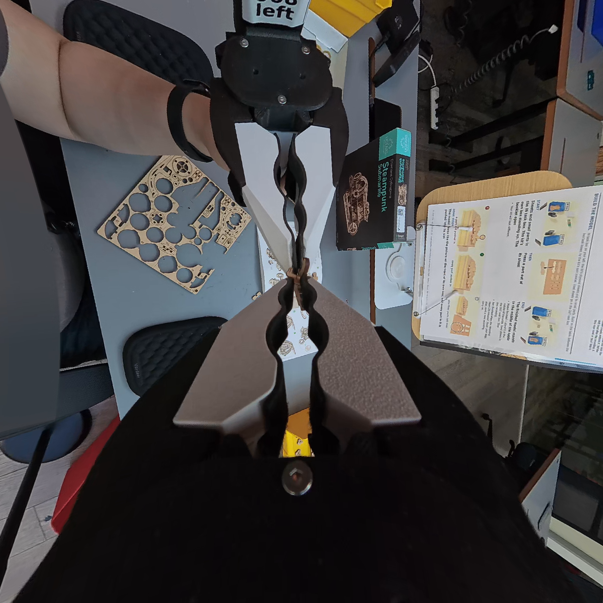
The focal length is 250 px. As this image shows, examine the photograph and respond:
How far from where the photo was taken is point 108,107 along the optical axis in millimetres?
263

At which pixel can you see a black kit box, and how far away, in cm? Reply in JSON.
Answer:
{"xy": [375, 192], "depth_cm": 47.7}

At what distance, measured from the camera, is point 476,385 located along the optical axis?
9.047 feet

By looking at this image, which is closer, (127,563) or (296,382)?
(127,563)

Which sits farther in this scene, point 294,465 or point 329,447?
point 329,447

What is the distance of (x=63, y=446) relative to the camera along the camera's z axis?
941 mm

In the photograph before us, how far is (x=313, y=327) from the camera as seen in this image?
105 mm

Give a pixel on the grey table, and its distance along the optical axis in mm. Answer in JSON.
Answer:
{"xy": [137, 294], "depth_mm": 410}

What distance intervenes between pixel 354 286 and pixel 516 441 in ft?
15.64

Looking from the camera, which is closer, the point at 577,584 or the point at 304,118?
the point at 304,118

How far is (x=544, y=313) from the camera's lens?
44.3 centimetres

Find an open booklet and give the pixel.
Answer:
(294, 339)

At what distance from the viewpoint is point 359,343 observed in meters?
0.09

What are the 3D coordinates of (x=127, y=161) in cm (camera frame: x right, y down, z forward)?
(-26.1, -21.0, 38.0)

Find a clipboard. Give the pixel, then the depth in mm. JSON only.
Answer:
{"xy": [509, 271], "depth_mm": 465}

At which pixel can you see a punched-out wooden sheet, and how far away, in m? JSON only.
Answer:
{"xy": [176, 225], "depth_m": 0.425}

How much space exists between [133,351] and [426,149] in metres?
2.14

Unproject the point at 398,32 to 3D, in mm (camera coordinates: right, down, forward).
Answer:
(219, -610, 573)

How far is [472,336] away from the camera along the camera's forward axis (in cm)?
52.1

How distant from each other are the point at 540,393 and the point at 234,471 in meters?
5.58

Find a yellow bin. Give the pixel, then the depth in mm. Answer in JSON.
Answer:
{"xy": [295, 437], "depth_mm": 534}

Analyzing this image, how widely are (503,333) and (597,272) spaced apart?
0.16 metres

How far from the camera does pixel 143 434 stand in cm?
6.2
